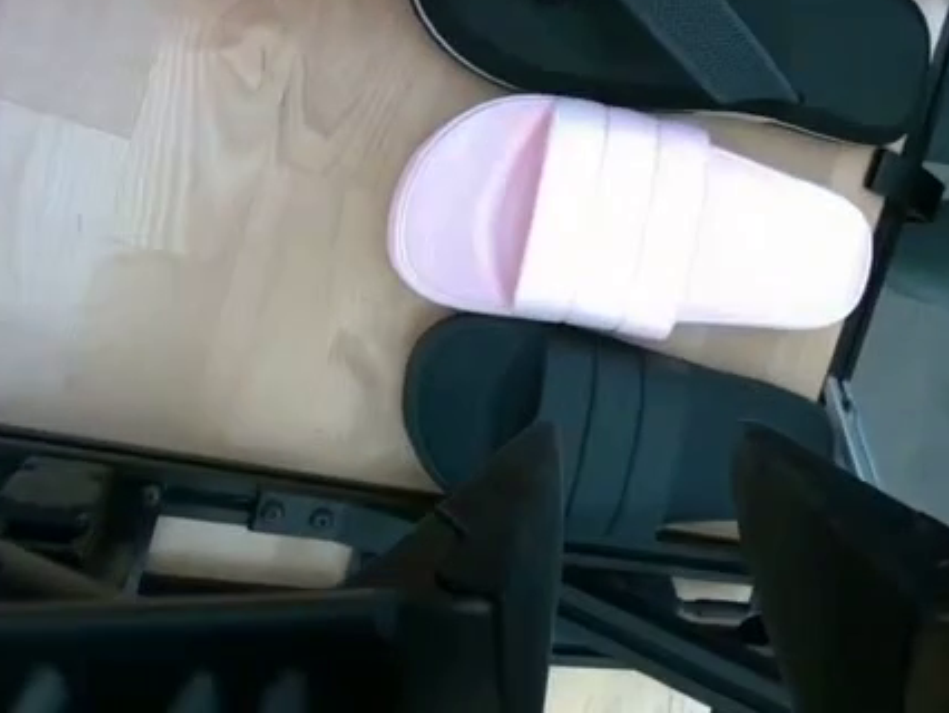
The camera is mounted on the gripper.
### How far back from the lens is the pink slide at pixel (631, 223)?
I'd say 0.303m.

